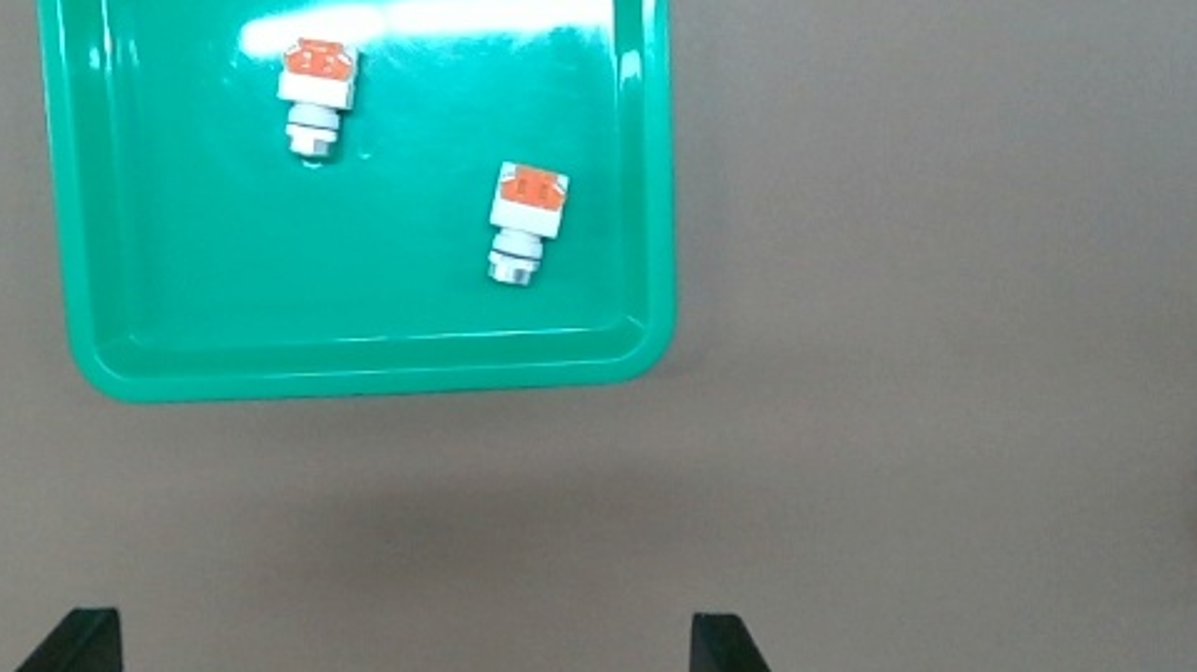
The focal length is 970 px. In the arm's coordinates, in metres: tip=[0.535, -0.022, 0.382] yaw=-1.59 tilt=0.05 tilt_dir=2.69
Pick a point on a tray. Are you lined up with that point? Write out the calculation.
Tray: pixel (240, 270)
Where the gripper would land: (468, 286)
Offset right in the image ≈ -0.129 m
Offset up in the image ≈ 0.013 m
Image right, in the arm's axes = (cos(yaw), sin(yaw)) = (cos(-1.59), sin(-1.59)) = (-0.019, -1.000)
Image up, in the arm's axes = (-sin(yaw), cos(yaw)) = (1.000, -0.019)
Move = offset right × image right + offset up × image up = -0.129 × (-0.019, -1.000) + 0.013 × (1.000, -0.019) = (0.015, 0.129) m
Target = tip + move = (0.535, -0.022) + (0.015, 0.129) = (0.550, 0.107) m
Distance to move = √(0.015² + 0.129²) = 0.130 m
Lined up (within 0.02 m)? 0.130 ≥ 0.02, so no
